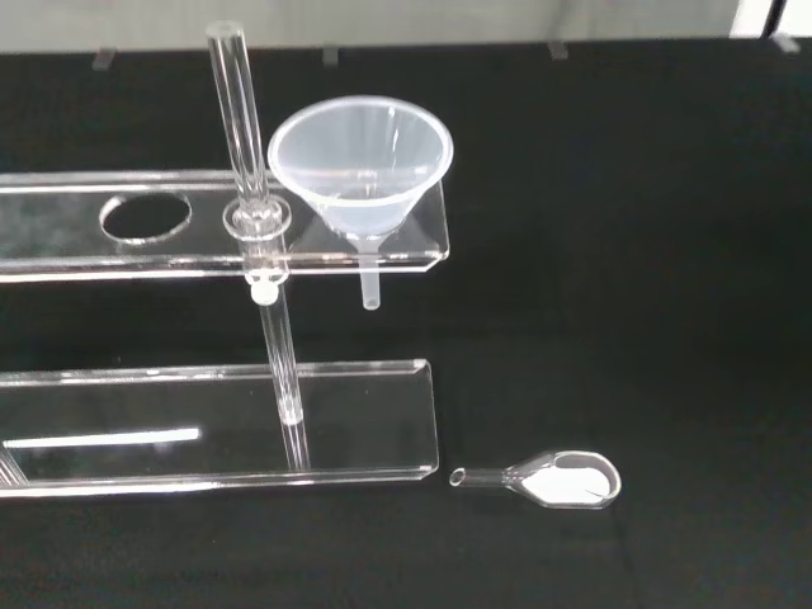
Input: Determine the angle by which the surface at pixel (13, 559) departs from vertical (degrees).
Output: 90
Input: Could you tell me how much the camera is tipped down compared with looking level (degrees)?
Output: 45
